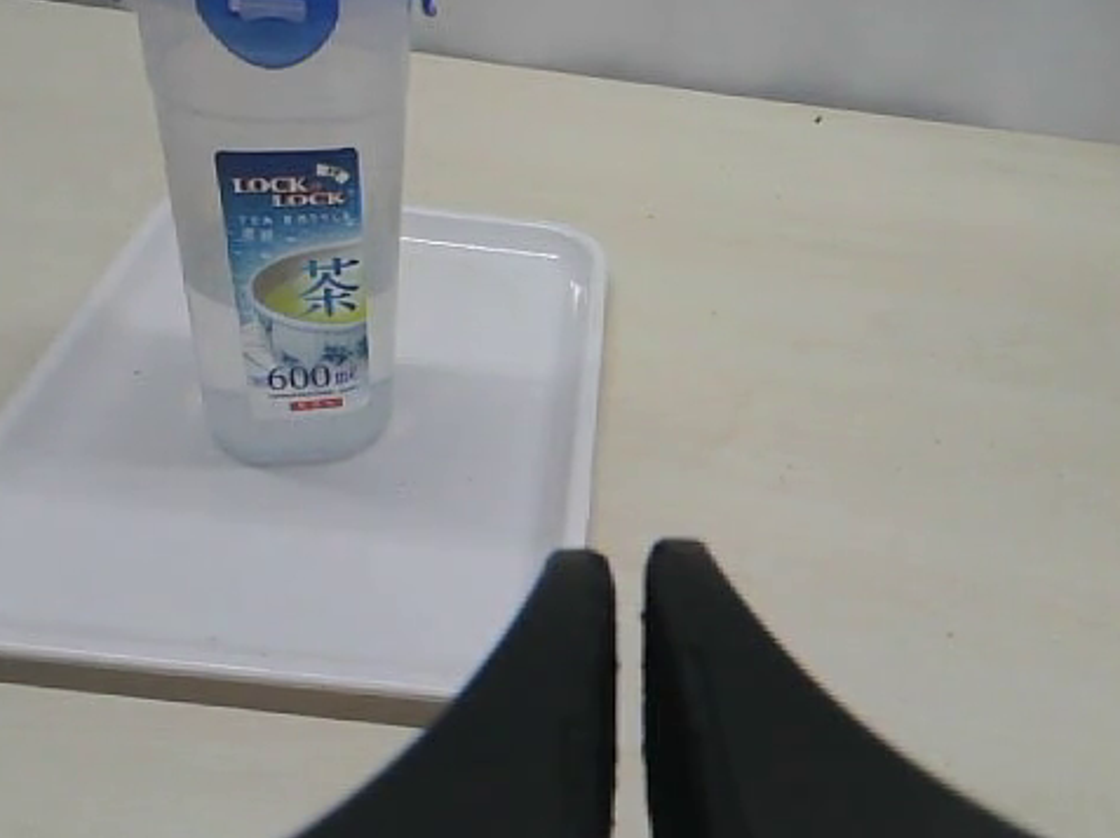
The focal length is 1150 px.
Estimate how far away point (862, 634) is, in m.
0.362
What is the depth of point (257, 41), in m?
0.281
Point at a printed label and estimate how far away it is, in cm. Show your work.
Pixel: (289, 205)
Edge pixels: (236, 287), (365, 278)
Apparent size = √((365 - 236)² + (287 - 278)²) = 129 px
Real size ≈ 3.7 cm
Distance = focal length · real size / apparent size = 1150 · 3.7 / 129 = 33.0 cm
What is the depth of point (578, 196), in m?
0.576
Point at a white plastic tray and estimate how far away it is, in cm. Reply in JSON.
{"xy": [97, 536], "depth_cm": 35.8}
